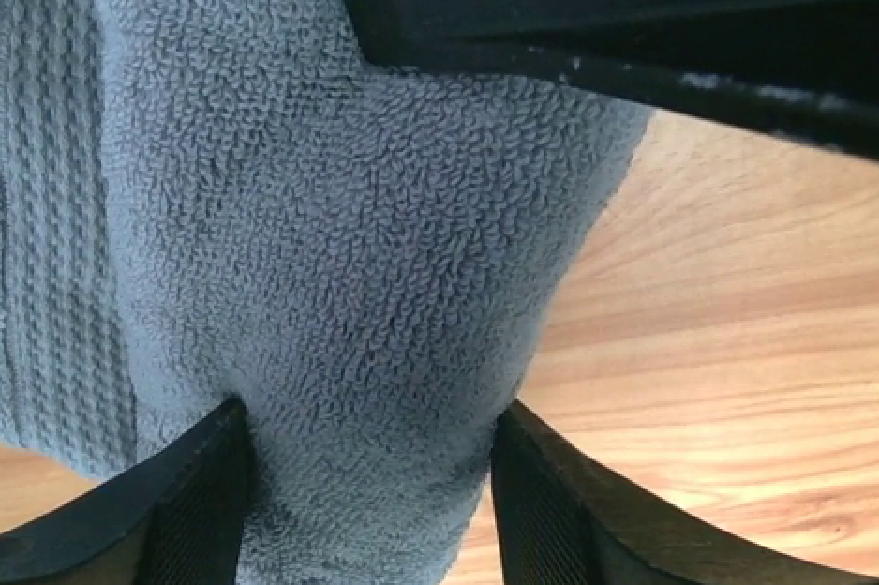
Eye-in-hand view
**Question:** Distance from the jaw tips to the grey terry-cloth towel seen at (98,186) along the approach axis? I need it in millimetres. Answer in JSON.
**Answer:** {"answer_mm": 21}

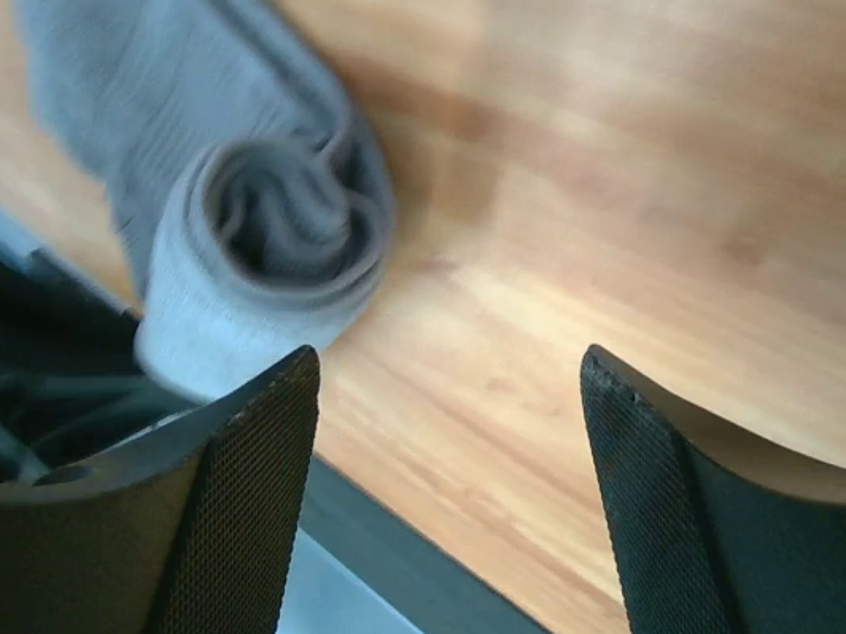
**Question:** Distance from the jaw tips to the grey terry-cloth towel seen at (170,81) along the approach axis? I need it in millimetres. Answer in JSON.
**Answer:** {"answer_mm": 144}

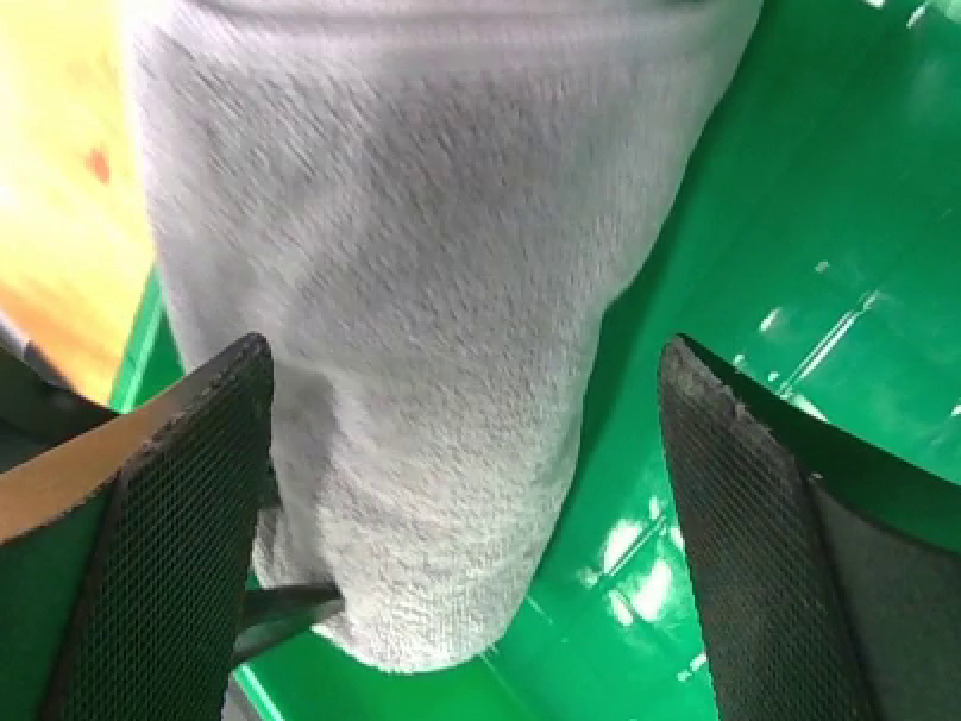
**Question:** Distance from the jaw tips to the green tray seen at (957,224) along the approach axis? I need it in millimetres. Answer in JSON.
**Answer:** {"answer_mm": 29}

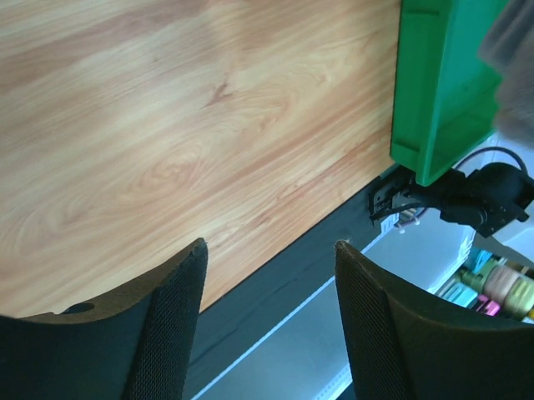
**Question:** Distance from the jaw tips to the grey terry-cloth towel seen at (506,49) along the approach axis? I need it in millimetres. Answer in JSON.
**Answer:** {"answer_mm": 89}

